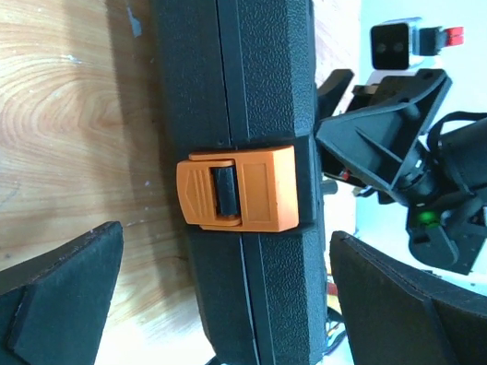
Prompt: Relative to my gripper, is the small orange latch at x=267, y=170 on the left or the right?
a) left
b) right
Response: b

Prompt: In gripper-forward terms, how far away is the small orange latch at x=267, y=170 from the tips?
a) 2.5 centimeters
b) 4.5 centimeters
Response: a

